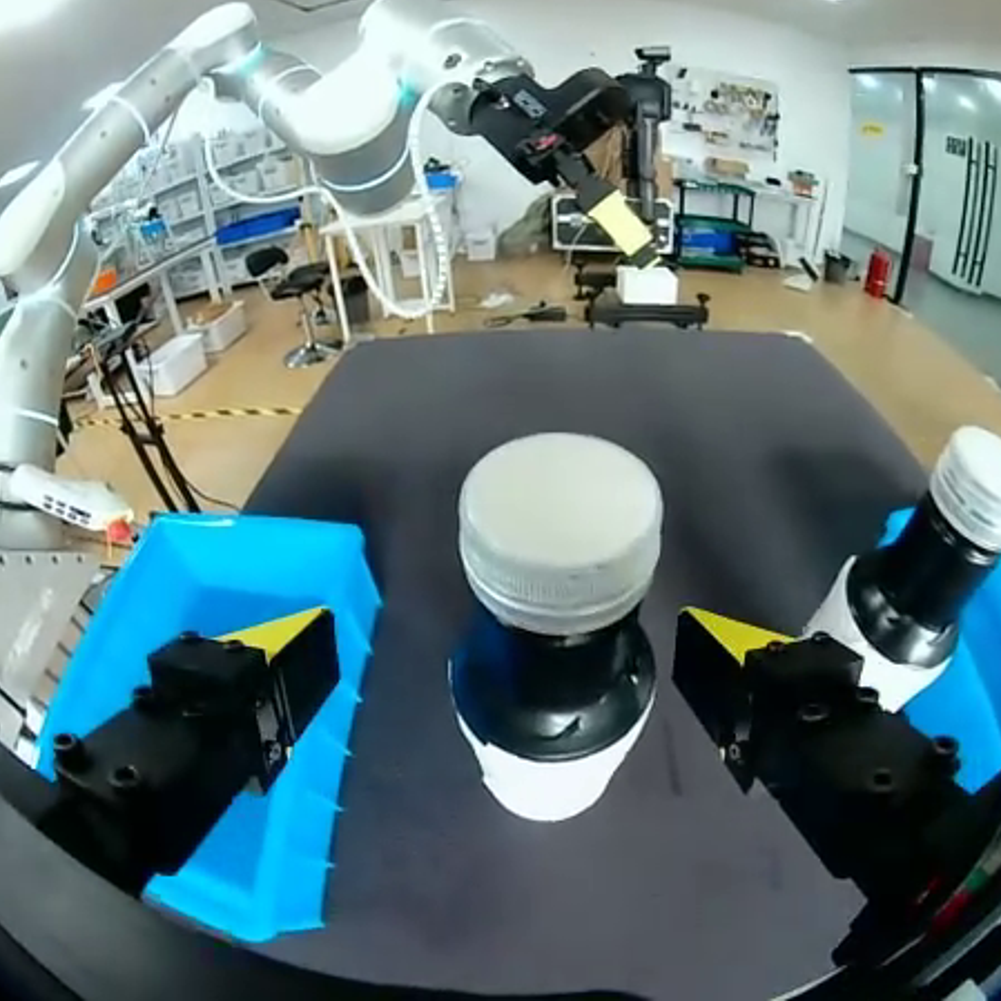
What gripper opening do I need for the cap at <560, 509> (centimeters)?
3.7 centimeters
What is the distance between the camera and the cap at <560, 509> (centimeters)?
8.8 centimeters
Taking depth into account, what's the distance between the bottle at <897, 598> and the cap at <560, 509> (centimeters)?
13.0 centimeters
